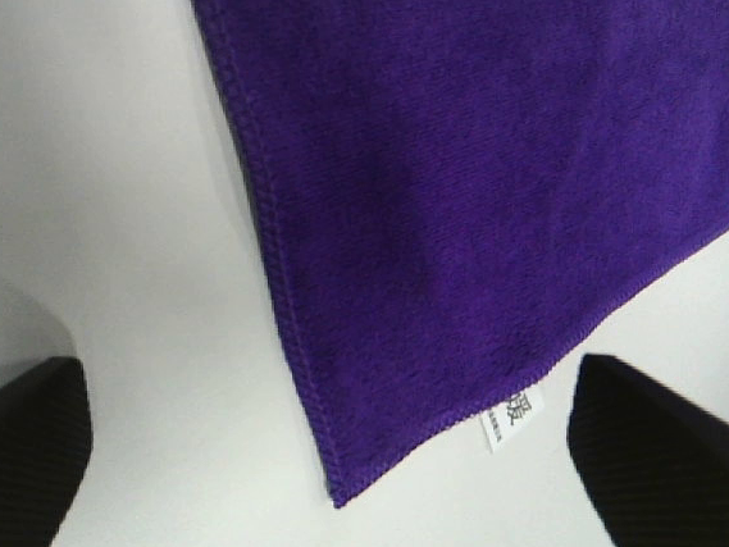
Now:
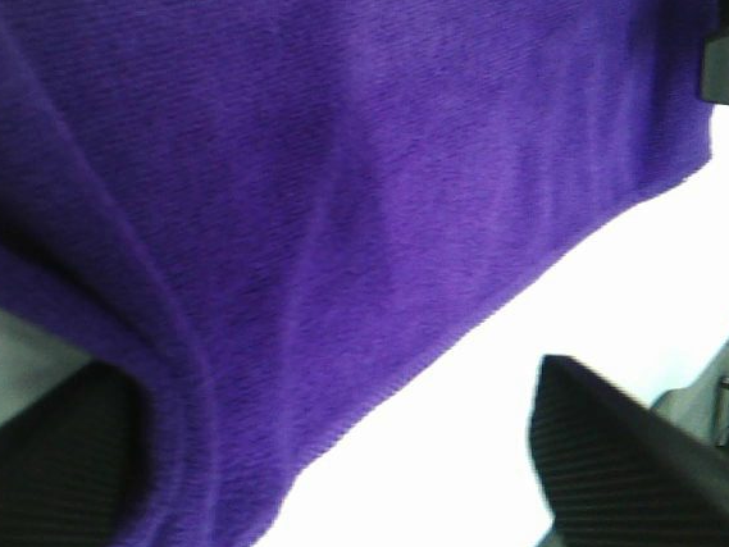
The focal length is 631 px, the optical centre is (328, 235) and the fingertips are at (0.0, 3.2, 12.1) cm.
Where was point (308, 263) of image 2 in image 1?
[573, 179]
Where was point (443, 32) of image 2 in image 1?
[670, 14]
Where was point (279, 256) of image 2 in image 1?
[556, 168]
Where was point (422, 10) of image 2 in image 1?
out of view
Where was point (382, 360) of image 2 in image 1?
[615, 272]
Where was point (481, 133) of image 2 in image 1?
[691, 96]
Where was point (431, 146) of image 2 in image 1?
[658, 102]
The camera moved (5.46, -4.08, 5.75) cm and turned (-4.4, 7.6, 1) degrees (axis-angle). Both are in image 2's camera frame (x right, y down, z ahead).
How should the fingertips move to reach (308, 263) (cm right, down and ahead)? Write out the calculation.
Match in image 1: (573, 179)
Lens distortion: small
Without the rotation = (573, 179) rotated by (4.4, -7.6, -1) degrees = (481, 130)
Shift in x = 481 − 308 = 173 px
Pixels from centre = 481 − 328 = 153 px
Depth = (focal length × move right − pixels from centre × move ahead) ÷ shift = (631 × 5.46 − 153 × 5.75) ÷ 173 = (3445.26 − 879.75) ÷ 173 = 2565.51 ÷ 173 = 14.8 cm
Right of the camera = (x − centre x) × depth ÷ focal length = (308 − 328) × 14.8 ÷ 631 = -0.5 cm
Down from the camera = (y − centre y) × depth ÷ focal length = (263 − 235) × 14.8 ÷ 631 = 0.7 cm
From the fingertips = (right, down, depth) − fingertips = (-0.5, 0.7, 14.8) − (0.0, 3.2, 12.1) = (-0.5, -2.5, 2.7) cm
Would closing now pinch that exact spot? no
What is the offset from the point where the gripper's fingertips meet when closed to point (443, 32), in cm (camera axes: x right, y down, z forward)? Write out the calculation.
Match in image 1: (670, 14)
Lens distortion: small
Without the rotation = (670, 14) rotated by (4.4, -7.6, -1) degrees = (573, -32)
Shift in x = 573 − 443 = 130 px
Pixels from centre = 573 − 328 = 245 px
Depth = (focal length × move right − pixels from centre × move ahead) ÷ shift = (631 × 5.46 − 245 × 5.75) ÷ 130 = (3445.26 − 1408.75) ÷ 130 = 2036.51 ÷ 130 = 15.7 cm
Right of the camera = (x − centre x) × depth ÷ focal length = (443 − 328) × 15.7 ÷ 631 = 2.9 cm
Down from the camera = (y − centre y) × depth ÷ focal length = (32 − 235) × 15.7 ÷ 631 = -5.1 cm
From the fingertips = (right, down, depth) − fingertips = (2.9, -5.1, 15.7) − (0.0, 3.2, 12.1) = (2.9, -8.3, 3.6) cm
Would closing now pinch that exact spot? no
